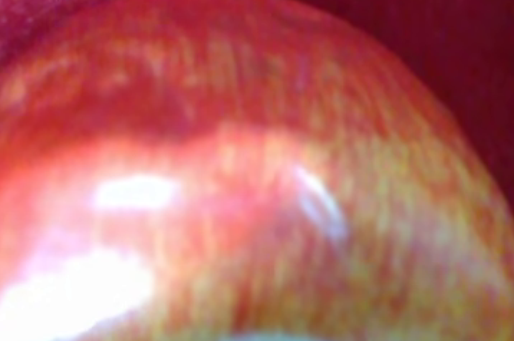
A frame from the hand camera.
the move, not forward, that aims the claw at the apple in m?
left by 0.009 m, then up by 0.036 m
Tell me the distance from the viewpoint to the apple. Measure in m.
0.075 m
